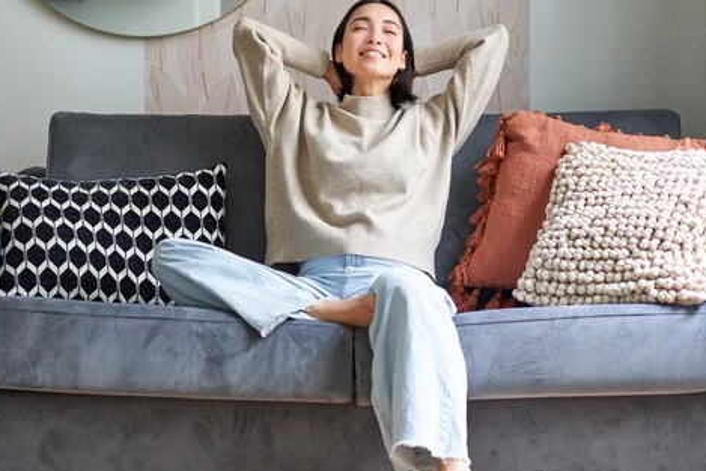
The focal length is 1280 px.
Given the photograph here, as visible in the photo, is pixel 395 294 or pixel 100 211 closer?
pixel 395 294

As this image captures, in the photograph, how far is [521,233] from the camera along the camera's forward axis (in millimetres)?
2933

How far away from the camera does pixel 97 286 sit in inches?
113

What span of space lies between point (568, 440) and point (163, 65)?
1.68 m

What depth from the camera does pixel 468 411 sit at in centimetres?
254

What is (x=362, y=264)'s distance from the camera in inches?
113

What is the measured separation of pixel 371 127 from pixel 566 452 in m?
0.93

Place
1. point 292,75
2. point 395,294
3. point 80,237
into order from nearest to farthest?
point 395,294
point 80,237
point 292,75

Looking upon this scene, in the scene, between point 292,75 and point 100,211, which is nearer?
point 100,211

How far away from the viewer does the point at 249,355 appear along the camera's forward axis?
2501 mm

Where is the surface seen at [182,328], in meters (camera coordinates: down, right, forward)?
(0.18, -0.34, 2.53)

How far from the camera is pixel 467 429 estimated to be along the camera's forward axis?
8.32 ft

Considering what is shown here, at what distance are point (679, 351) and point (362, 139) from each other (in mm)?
938

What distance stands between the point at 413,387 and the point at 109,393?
2.08 feet

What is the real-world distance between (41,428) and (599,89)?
186cm

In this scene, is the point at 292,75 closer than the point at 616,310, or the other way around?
the point at 616,310

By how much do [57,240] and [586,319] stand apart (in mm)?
1176

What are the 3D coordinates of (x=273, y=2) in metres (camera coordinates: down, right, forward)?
(-0.65, -0.22, 3.58)

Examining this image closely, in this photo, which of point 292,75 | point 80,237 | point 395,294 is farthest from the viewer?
point 292,75

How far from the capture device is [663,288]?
8.35ft

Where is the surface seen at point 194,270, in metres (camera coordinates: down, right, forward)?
(0.07, -0.32, 2.63)

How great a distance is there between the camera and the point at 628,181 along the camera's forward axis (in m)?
2.76

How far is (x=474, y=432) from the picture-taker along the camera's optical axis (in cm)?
254
